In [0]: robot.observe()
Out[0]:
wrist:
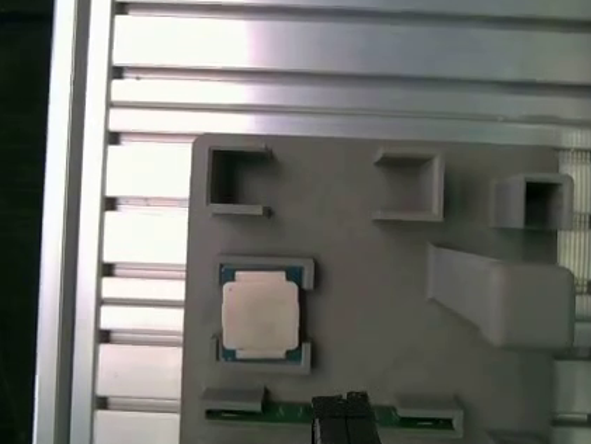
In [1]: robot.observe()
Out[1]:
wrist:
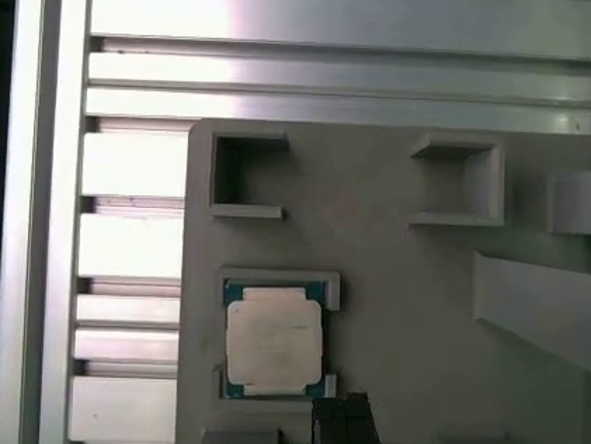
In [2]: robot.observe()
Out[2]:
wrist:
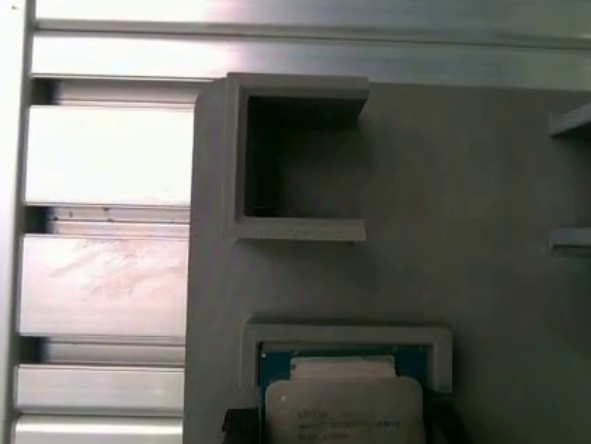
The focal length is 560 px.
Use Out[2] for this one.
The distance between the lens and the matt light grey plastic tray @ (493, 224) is 0.166 meters.
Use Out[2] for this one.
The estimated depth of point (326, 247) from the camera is 0.166 meters.
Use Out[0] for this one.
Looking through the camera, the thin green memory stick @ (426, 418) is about 0.311 meters away.
